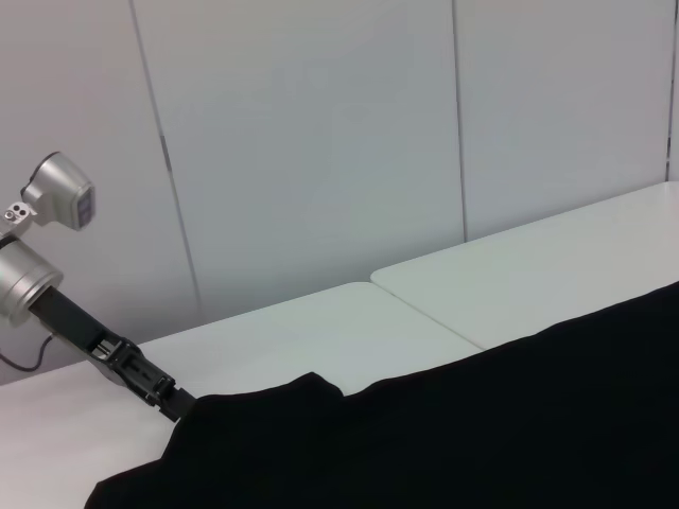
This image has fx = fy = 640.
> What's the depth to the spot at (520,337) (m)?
About 0.650 meters.
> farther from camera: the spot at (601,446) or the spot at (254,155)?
The spot at (254,155).
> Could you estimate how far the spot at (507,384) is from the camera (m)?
About 0.570 meters.
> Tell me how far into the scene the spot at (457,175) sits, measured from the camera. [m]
About 0.921 meters.
